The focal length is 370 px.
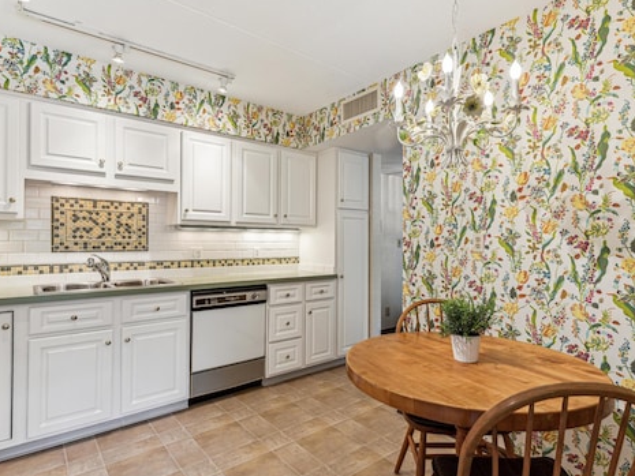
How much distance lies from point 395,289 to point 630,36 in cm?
381

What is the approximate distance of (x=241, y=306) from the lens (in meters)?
3.19

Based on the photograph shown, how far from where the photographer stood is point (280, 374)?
11.2 ft

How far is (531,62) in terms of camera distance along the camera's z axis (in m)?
2.16

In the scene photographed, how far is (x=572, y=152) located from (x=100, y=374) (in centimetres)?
319

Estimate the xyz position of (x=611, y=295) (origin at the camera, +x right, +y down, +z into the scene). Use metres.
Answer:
(1.48, 0.29, 1.80)

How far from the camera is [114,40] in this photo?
2.58 meters

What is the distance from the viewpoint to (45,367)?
2.33 m

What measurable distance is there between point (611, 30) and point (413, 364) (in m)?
1.97

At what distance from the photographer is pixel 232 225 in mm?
3530

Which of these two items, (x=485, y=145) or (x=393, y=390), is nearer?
(x=393, y=390)

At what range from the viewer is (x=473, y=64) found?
247 centimetres

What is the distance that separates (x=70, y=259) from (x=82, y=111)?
43.7 inches

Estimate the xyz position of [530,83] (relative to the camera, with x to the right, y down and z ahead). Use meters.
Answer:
(1.27, -0.92, 2.16)

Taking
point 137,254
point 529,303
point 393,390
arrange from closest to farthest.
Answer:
1. point 393,390
2. point 529,303
3. point 137,254

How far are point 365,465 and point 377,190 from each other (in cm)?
277

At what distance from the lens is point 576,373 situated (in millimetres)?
1358

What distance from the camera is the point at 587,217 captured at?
190 cm

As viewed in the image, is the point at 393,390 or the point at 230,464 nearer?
the point at 393,390

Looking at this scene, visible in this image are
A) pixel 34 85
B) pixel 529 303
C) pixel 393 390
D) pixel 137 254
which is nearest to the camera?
pixel 393 390

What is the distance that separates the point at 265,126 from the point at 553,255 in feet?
9.60

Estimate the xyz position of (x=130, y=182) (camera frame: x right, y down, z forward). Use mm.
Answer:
(-1441, -432, 2954)

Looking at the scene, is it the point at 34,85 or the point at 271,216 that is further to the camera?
the point at 271,216
